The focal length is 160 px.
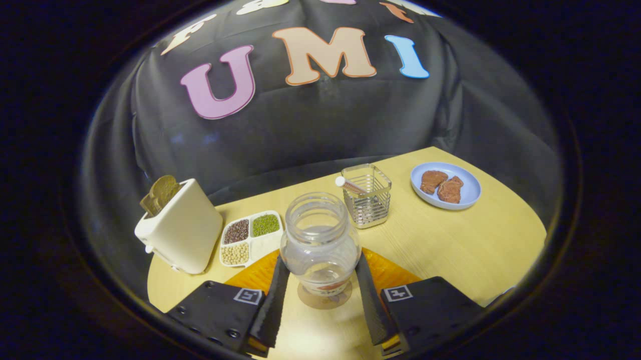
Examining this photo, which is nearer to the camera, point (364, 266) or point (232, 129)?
point (364, 266)

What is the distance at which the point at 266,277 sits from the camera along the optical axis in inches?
3.52

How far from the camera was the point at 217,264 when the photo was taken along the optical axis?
0.232m

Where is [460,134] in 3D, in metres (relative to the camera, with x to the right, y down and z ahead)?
(0.745, -0.326, 0.629)

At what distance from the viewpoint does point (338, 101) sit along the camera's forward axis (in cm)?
48.6

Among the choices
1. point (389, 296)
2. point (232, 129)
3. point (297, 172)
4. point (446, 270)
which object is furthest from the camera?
point (297, 172)

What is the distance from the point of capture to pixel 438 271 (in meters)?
0.173

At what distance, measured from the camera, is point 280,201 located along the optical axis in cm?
39.7

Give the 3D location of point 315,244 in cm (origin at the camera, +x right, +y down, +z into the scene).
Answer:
(-0.6, 4.1, 9.5)

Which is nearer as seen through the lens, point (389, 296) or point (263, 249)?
point (389, 296)

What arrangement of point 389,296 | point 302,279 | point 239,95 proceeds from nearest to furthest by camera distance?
point 389,296, point 302,279, point 239,95

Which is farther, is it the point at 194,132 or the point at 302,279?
the point at 194,132

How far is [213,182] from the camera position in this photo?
51.6 centimetres

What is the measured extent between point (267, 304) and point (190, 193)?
33.0cm

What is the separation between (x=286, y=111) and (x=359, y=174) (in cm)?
34.4

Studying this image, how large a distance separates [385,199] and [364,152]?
40.4cm

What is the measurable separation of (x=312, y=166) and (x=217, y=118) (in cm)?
39.9

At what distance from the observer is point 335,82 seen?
1.457 feet

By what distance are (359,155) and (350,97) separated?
0.257m

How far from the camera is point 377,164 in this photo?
1.706 ft

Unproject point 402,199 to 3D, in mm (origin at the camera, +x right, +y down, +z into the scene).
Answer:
(176, 34, 346)

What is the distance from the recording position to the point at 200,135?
41.4 centimetres

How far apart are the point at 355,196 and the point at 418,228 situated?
0.149m
